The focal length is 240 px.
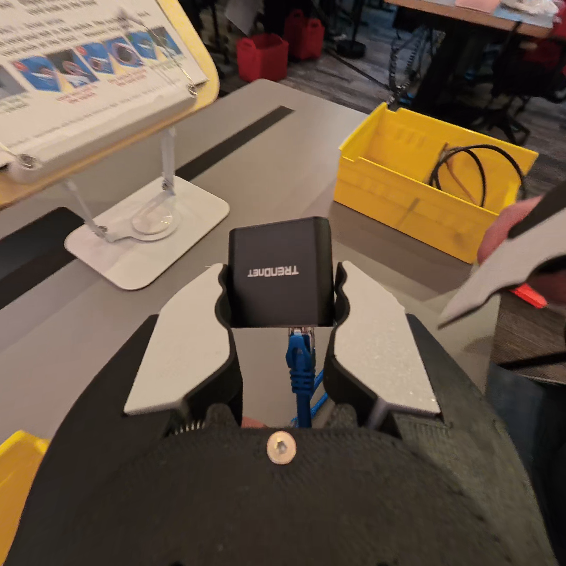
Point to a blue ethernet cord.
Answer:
(298,361)

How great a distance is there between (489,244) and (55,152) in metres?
0.370

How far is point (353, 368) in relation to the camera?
69 millimetres

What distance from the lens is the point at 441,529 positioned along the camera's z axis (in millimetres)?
39

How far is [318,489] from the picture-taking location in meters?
0.043

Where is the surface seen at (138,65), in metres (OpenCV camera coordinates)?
(-0.160, -0.242, 0.264)

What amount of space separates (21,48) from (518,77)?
8.806ft

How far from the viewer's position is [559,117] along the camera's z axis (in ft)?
8.023

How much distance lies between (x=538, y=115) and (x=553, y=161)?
0.911m

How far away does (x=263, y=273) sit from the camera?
11.2 centimetres

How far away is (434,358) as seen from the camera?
7.2 cm

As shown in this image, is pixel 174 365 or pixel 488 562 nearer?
pixel 488 562

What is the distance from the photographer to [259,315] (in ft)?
0.359

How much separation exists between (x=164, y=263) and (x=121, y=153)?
32.2 cm

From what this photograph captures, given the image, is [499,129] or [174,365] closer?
[174,365]

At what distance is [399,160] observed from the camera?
518mm

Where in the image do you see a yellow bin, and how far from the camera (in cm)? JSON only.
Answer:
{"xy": [413, 196], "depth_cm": 36.4}

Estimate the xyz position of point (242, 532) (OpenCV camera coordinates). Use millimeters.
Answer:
(-7, 41, 39)

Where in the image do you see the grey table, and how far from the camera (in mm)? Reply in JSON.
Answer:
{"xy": [275, 153], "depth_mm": 539}

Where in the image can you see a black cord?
(483,179)

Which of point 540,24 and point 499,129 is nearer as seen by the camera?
point 540,24

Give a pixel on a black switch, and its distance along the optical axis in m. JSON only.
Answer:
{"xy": [278, 245], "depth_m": 0.113}
